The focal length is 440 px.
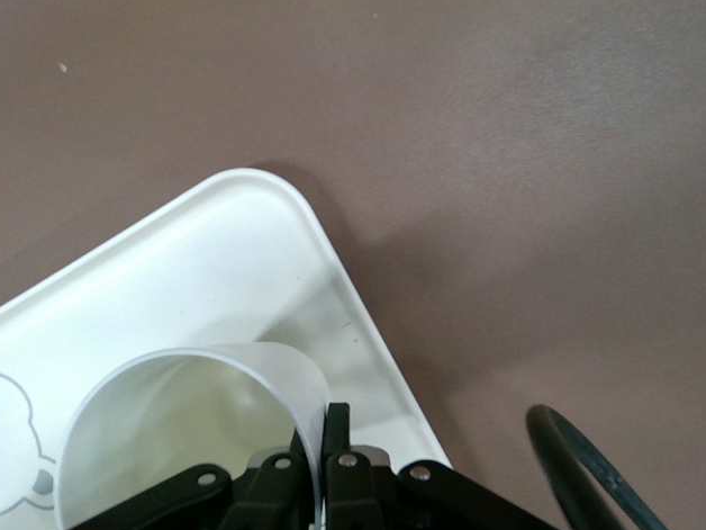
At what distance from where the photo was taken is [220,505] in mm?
106

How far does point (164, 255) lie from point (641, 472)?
236 mm

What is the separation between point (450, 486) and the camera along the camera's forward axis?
0.341 ft

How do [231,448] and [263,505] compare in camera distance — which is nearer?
[263,505]

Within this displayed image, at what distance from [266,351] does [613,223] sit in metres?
0.148

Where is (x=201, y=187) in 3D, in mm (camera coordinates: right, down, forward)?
(-65, -33, 187)

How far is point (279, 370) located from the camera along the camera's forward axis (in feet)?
0.461

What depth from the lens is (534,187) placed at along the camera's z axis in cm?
18.0

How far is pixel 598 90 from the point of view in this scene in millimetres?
172

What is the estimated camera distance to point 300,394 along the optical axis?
0.453ft

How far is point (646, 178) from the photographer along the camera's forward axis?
0.174 m

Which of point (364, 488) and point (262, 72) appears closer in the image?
point (364, 488)

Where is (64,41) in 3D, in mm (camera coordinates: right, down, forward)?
(-133, -103, 200)

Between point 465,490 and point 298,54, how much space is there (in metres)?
0.174

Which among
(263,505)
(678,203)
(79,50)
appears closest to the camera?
(263,505)

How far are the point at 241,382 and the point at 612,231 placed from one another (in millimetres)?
172

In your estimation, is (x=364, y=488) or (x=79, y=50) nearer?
(x=364, y=488)

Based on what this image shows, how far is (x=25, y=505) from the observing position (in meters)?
0.240

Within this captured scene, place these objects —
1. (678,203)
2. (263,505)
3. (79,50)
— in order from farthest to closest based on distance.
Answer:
(79,50)
(678,203)
(263,505)

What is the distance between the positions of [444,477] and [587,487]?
3.7 centimetres

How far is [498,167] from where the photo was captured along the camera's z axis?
0.181 metres

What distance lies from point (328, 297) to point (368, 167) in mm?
59

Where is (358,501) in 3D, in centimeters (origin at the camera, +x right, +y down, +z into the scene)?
(0.1, 5.1, 9.4)
